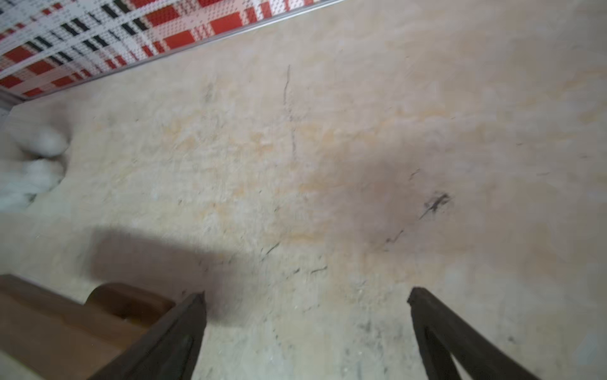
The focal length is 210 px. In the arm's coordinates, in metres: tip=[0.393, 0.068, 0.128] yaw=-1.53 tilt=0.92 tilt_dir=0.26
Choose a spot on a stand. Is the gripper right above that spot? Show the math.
Stand: pixel (65, 316)
Spot straight below the gripper: (341, 300)
Gap right in the picture ≈ -0.206 m
Gap up in the picture ≈ -0.011 m
Picture right, in the arm's axes = (cos(yaw), sin(yaw)) = (cos(-1.53), sin(-1.53)) = (0.041, -0.999)
Picture up, in the arm's axes = (-sin(yaw), cos(yaw)) = (0.999, 0.041)
Move = gap right * picture right + gap up * picture up = -0.206 * (0.041, -0.999) + (-0.011) * (0.999, 0.041) = (-0.019, 0.205) m
Goal = tip + move = (0.393, 0.068) + (-0.019, 0.205) = (0.374, 0.273) m
Distance to move = sqrt((-0.019)^2 + 0.205^2) = 0.206 m
Lined up (within 0.02 m)? 0.206 >= 0.02, so no
